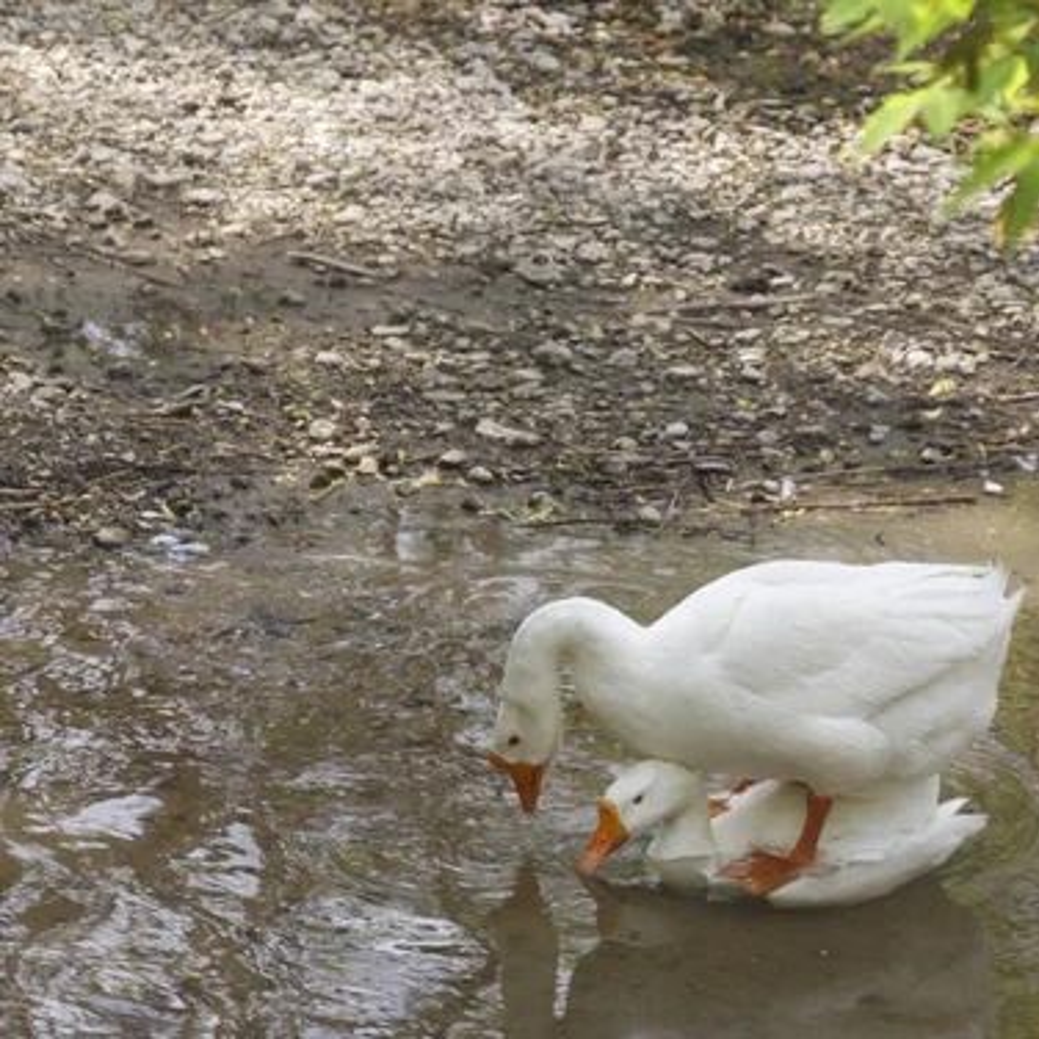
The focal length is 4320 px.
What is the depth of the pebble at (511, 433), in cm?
1603.1
